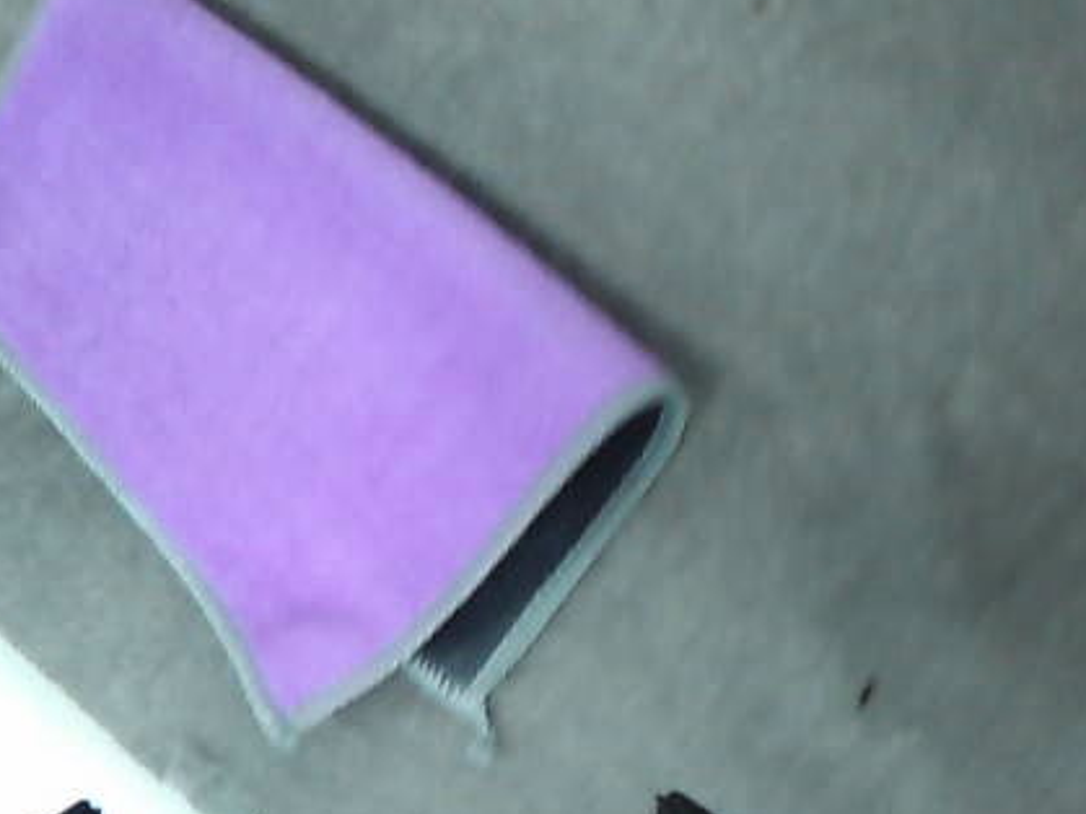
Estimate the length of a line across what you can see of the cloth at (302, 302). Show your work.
Actual size ≈ 12.4 cm
Opposite edges: (136, 518), (411, 161)
Size in pixels = √((411 − 136)² + (518 − 161)²) = 451 px
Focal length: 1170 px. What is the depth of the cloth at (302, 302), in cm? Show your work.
Depth = focal length × actual size ÷ size in pixels = 1170 × 12.4 ÷ 451 = 32.2 cm
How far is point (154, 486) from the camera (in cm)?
33.4
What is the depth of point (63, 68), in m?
0.351
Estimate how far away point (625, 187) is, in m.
0.288
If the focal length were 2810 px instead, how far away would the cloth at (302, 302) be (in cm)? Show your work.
Depth = focal length × actual size ÷ size in pixels = 2810 × 12.4 ÷ 451 = 77.3 cm
